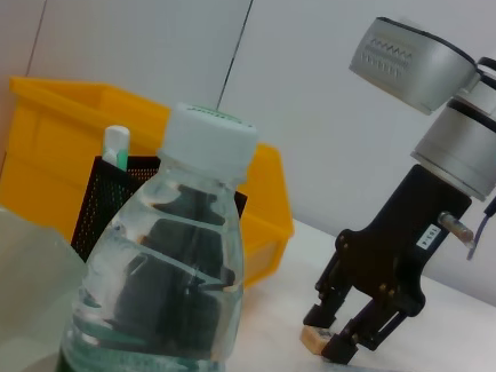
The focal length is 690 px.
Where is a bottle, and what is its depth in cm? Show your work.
Pixel: (151, 330)
Edge pixels: (94, 247), (243, 286)
Size in the image = √((243 - 94)² + (286 - 247)²) = 154 px
Real size ≈ 5.4 cm
Depth = focal length · real size / size in the image = 690 · 5.4 / 154 = 24.2 cm
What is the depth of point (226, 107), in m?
0.946
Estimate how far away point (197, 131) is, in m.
0.232
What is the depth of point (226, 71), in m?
0.939
